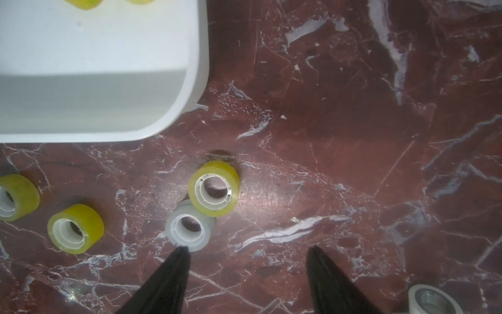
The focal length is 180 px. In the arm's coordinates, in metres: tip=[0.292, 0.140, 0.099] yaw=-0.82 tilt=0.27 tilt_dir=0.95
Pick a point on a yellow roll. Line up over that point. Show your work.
Yellow roll: at (214, 189)
Where the gripper would land: (252, 188)
Offset right in the image ≈ -0.040 m
Offset up in the image ≈ -0.002 m
Image right, in the arm's axes = (cos(yaw), sin(yaw)) = (cos(-0.82), sin(-0.82)) = (0.682, -0.731)
Image up, in the arm's axes = (-sin(yaw), cos(yaw)) = (0.731, 0.682)
Move = offset right × image right + offset up × image up = -0.040 × (0.682, -0.731) + (-0.002) × (0.731, 0.682) = (-0.029, 0.028) m
Target = tip + move = (0.292, 0.140) + (-0.029, 0.028) = (0.263, 0.168) m
Length of the move = √((-0.029)² + 0.028²) = 0.040 m
Lined up to begin with (within 0.02 m)? 0.040 ≥ 0.02, so no
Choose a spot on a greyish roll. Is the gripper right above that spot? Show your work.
Greyish roll: at (188, 229)
Where the gripper would land: (252, 188)
Offset right in the image ≈ -0.071 m
Offset up in the image ≈ -0.048 m
Image right, in the arm's axes = (cos(yaw), sin(yaw)) = (cos(-0.82), sin(-0.82)) = (0.682, -0.731)
Image up, in the arm's axes = (-sin(yaw), cos(yaw)) = (0.731, 0.682)
Move = offset right × image right + offset up × image up = -0.071 × (0.682, -0.731) + (-0.048) × (0.731, 0.682) = (-0.084, 0.019) m
Target = tip + move = (0.292, 0.140) + (-0.084, 0.019) = (0.208, 0.159) m
Length of the move = √((-0.084)² + 0.019²) = 0.086 m
Lined up (within 0.02 m)? 0.086 ≥ 0.02, so no
